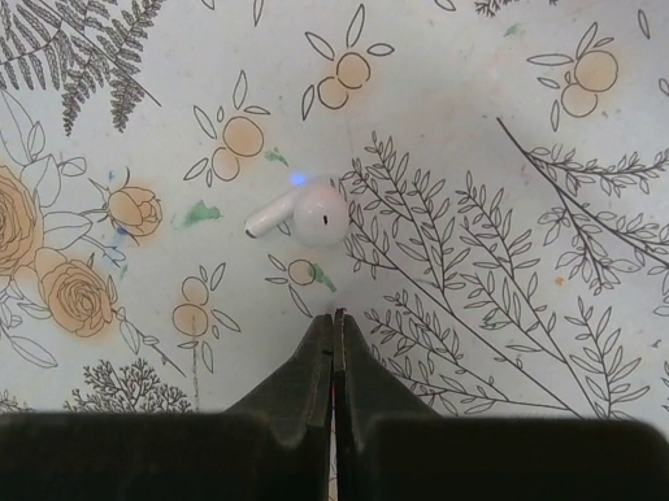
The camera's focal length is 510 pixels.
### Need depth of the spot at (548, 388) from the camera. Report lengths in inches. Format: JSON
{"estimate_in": 5.6}

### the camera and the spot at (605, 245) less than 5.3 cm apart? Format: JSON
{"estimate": false}

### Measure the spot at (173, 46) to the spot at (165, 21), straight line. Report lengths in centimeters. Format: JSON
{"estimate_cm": 0.7}

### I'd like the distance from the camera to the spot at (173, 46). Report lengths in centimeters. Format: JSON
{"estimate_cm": 14.9}

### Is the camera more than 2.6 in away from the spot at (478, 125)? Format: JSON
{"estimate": true}

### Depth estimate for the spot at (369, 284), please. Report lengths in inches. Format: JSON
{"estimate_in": 5.8}

